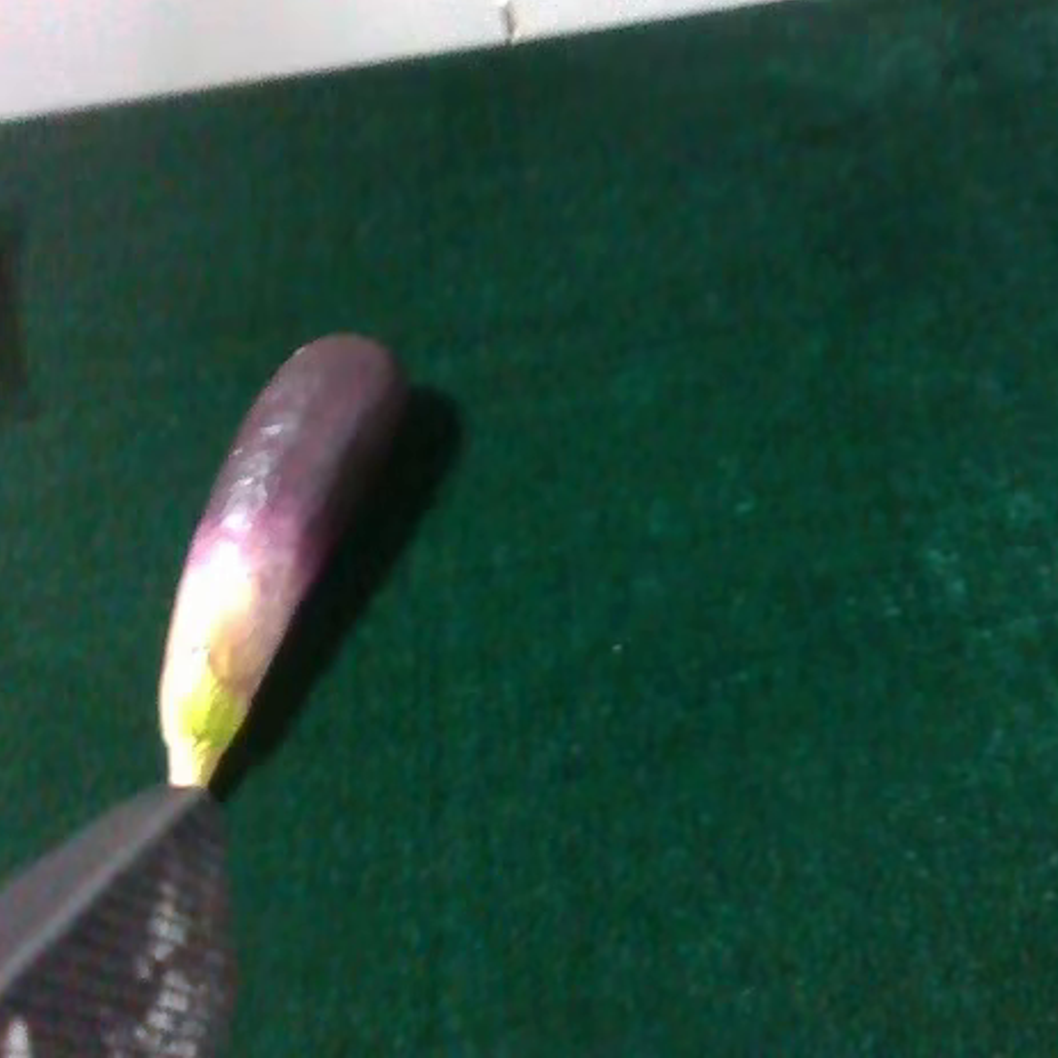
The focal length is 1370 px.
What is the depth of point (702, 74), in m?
0.606
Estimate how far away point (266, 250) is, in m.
0.564
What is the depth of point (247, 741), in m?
0.432
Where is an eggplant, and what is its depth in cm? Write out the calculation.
Location: (314, 439)
Opposite edges: (160, 723), (370, 338)
Apparent span = sqrt((370 - 160)^2 + (723 - 338)^2) = 439 px
True span ≈ 14.6 cm
Distance from the camera = focal length * true span / apparent span = 1370 * 14.6 / 439 = 45.6 cm
